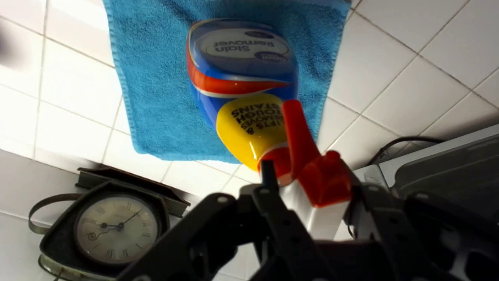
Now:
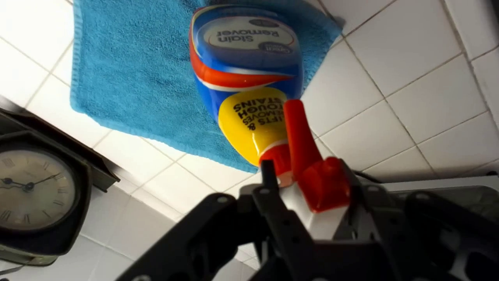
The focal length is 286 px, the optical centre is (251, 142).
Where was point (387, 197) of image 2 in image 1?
on the gripper
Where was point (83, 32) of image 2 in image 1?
[128, 86]
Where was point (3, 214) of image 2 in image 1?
[107, 253]
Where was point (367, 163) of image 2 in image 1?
[423, 125]
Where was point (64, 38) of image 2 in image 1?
[115, 95]
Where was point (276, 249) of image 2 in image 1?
on the gripper
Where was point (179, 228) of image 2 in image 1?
on the gripper
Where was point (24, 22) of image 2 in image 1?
[83, 93]
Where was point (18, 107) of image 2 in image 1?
[97, 163]
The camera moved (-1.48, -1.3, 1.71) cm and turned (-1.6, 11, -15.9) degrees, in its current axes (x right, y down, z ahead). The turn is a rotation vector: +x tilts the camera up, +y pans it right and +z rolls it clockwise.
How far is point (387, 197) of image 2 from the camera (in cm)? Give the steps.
Same point in image 1: it moves with the camera, so can't triangulate
Estimated depth ≈ 12.2 cm
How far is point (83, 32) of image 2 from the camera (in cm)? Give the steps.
Same point in image 1: (128, 86)
Lens distortion: small
Without the rotation = (128, 86) rotated by (1.6, -11, 15.9) degrees = (80, 28)
Disparity in y = 28 - 32 = -4 px, too small to triangulate
Estimated depth ≈ 36.4 cm
